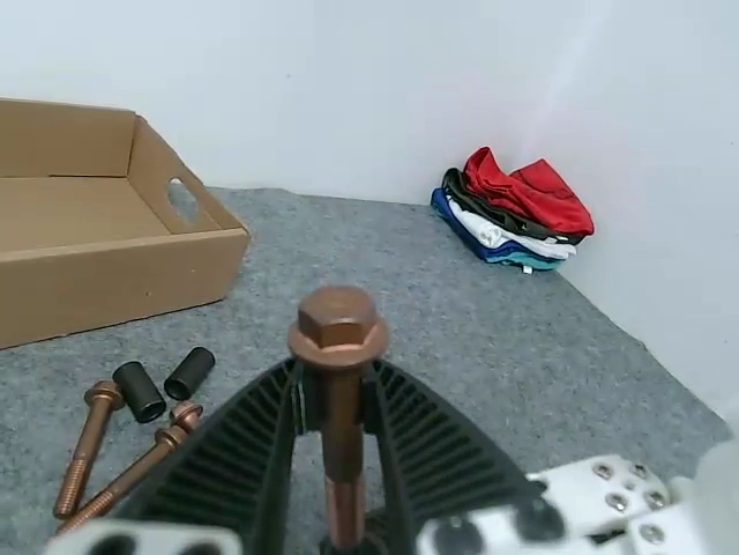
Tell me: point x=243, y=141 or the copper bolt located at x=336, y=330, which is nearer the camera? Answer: the copper bolt located at x=336, y=330
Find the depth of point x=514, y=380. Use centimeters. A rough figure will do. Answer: approximately 49 cm
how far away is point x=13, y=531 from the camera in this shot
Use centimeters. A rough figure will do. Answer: approximately 23 cm
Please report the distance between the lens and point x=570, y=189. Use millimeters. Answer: approximately 752 mm
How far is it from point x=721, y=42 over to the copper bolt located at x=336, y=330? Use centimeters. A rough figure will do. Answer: approximately 69 cm
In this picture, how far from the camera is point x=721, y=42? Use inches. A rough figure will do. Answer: approximately 23 in
